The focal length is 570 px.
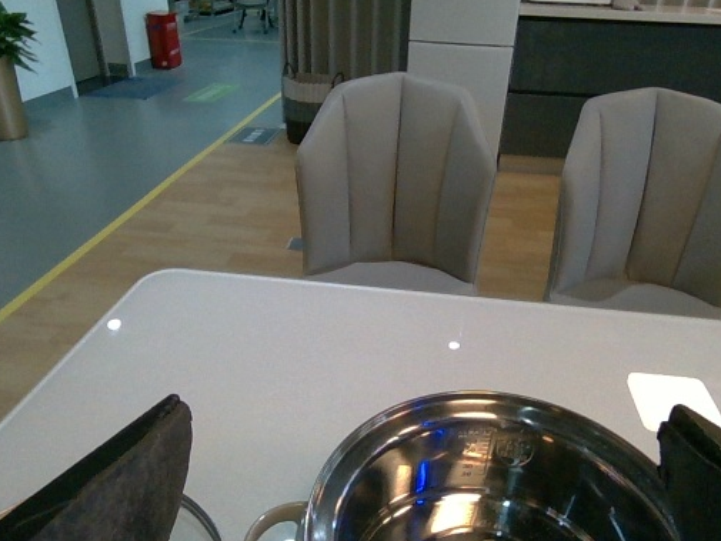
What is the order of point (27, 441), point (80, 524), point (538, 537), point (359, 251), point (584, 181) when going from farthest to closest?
point (359, 251)
point (584, 181)
point (27, 441)
point (538, 537)
point (80, 524)

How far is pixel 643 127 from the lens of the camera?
1322mm

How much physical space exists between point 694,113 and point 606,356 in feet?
2.88

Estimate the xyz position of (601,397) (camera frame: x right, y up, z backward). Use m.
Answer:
(0.276, -0.145, -0.639)

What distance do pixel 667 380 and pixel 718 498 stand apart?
0.67 metres

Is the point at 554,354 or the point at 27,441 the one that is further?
the point at 554,354

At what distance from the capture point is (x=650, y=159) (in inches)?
52.95

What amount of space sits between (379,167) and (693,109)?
736 mm

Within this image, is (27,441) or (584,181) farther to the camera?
(584,181)

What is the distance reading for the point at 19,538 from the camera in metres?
0.06

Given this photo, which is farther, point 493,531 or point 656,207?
point 656,207

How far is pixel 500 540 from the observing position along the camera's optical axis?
1.335 ft

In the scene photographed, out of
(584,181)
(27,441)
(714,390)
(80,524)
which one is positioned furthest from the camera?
(584,181)

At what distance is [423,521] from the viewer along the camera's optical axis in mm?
409

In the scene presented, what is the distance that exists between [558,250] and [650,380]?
0.76 m

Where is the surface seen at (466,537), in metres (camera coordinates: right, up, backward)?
(0.078, -0.197, -0.409)

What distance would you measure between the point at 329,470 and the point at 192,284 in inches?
21.50

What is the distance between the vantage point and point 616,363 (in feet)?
2.27

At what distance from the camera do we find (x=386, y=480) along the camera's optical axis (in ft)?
1.28

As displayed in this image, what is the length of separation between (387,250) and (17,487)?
1.12 meters

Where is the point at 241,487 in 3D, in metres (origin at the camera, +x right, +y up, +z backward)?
(-0.109, -0.200, -0.516)

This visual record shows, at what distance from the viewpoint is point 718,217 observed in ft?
4.33

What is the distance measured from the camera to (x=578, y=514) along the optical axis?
1.281 feet
